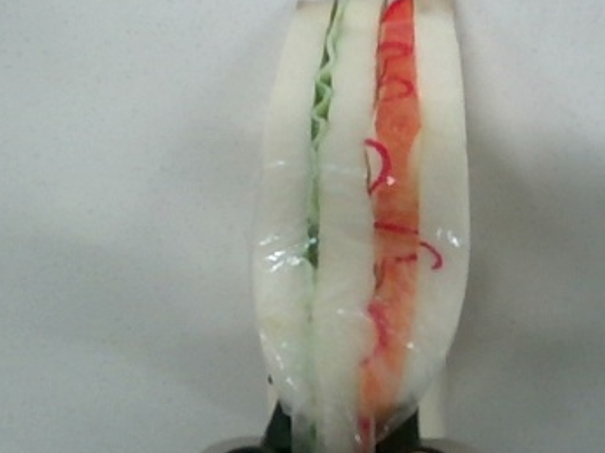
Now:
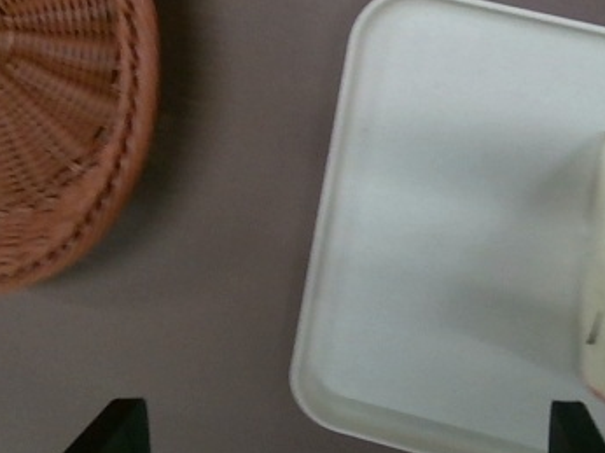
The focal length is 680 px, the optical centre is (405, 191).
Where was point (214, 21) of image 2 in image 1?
out of view
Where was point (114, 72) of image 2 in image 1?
out of view
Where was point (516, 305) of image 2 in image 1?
[185, 302]
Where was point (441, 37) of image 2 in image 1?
out of view
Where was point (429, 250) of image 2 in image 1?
[34, 211]
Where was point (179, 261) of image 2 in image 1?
out of view
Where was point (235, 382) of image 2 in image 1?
out of view
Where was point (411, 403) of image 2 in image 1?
out of view
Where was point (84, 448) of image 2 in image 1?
on the gripper
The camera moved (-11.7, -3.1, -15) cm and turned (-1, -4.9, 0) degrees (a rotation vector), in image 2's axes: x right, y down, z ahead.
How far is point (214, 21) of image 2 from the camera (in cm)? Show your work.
In image 1: out of view, so can't triangulate
Depth ~ 36.9 cm
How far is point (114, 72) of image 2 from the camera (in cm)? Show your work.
In image 1: out of view, so can't triangulate
Depth ~ 37.2 cm
